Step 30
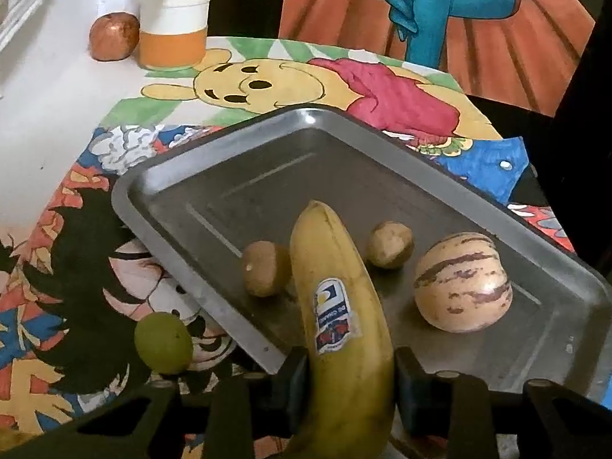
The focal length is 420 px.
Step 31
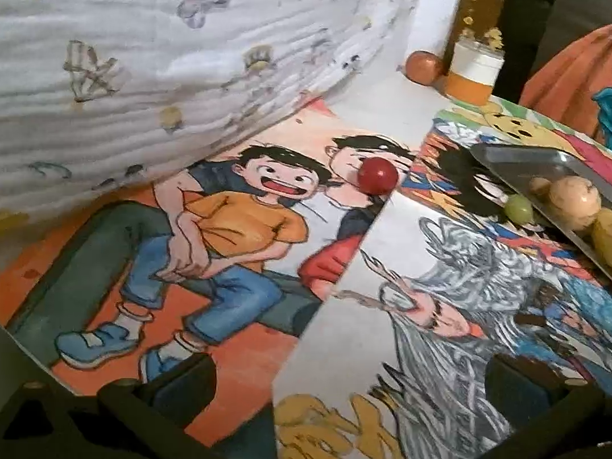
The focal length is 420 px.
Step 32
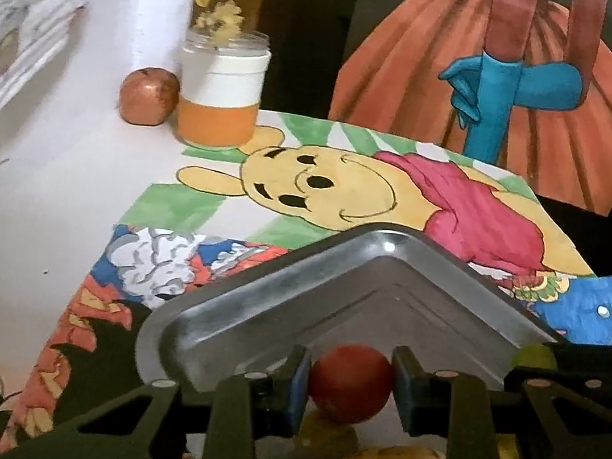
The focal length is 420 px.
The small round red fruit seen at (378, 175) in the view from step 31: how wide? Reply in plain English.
The small round red fruit seen at (378, 175) in the view from step 31: about 1.3 inches.
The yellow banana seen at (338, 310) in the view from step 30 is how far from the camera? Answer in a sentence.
I'd say 5.4 inches.
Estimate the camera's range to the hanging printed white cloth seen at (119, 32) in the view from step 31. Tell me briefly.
About 6.1 inches from the camera.
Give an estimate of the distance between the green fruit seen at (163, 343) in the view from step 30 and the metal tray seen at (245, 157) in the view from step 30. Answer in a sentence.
I'd say 6.9 inches.
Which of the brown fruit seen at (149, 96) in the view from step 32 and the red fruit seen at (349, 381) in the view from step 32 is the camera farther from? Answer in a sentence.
It's the brown fruit.
